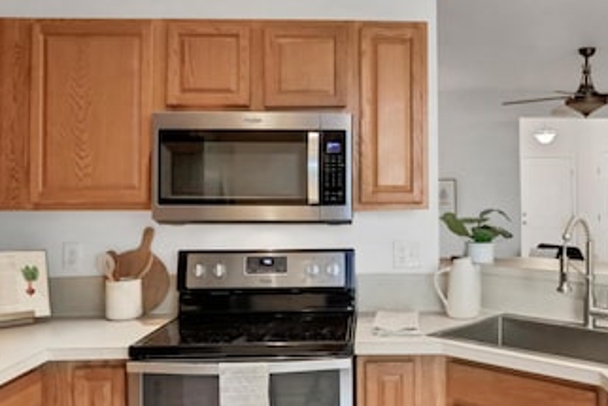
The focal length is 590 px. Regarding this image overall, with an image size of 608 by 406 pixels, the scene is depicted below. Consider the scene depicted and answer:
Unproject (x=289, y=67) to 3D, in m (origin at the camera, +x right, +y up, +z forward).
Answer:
(-0.04, 0.54, 2.37)

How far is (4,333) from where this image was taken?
2.40 meters

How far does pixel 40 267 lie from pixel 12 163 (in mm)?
414

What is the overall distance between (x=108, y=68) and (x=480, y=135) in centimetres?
462

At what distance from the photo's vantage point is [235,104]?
239 centimetres

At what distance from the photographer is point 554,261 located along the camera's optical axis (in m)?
2.46

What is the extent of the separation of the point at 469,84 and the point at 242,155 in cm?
413

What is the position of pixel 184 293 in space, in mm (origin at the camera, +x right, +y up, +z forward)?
(-459, -362, 2522)

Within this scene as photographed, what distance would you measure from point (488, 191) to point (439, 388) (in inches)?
179

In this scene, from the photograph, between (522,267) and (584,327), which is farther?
(522,267)

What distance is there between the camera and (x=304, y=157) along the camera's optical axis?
7.53ft

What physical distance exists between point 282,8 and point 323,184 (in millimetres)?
791

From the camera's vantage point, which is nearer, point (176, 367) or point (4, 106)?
point (176, 367)

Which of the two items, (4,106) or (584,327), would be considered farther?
(4,106)

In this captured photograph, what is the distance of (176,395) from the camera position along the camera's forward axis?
2.04 metres

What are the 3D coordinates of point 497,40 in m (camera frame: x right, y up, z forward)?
(1.44, 1.21, 4.18)

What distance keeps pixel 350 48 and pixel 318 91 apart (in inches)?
8.4

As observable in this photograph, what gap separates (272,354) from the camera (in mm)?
1970

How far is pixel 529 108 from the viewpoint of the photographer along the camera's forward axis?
6.14 meters

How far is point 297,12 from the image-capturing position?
2.49 metres

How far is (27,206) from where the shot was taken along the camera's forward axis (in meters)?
2.51
